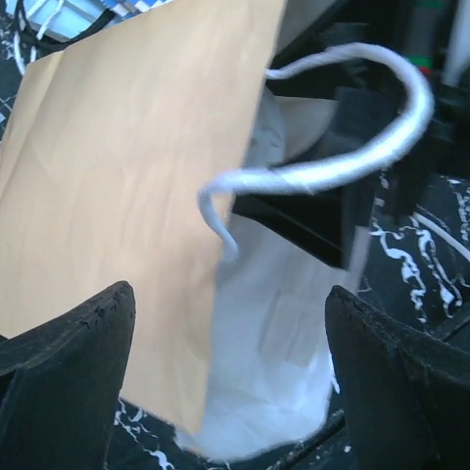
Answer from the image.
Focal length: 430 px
Moving straight along its axis, the tool tip reaches the level of the white twisted handle at (377,154) after 0.005 meters.
To center on the white twisted handle at (377,154), the arm must translate right.
